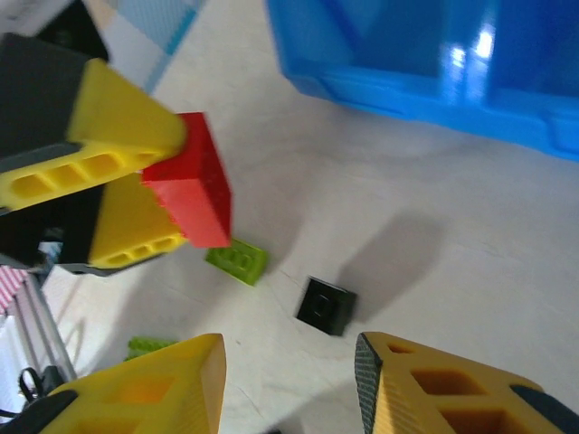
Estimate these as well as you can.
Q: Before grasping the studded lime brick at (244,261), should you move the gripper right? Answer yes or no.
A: No
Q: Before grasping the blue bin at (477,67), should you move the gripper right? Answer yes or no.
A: Yes
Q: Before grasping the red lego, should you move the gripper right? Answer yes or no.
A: No
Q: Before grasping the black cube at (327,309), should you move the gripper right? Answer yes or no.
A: Yes
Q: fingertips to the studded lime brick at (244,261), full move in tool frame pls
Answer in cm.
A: left by 3.8 / down by 9.8 / forward by 19.3
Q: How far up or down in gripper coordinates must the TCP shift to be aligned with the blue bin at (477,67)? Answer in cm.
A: up by 6.2
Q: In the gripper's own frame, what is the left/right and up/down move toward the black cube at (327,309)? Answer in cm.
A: right by 2.6 / down by 8.8
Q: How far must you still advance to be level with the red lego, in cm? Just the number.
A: 5.7
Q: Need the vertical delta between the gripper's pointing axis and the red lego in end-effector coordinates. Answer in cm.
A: up by 2.5
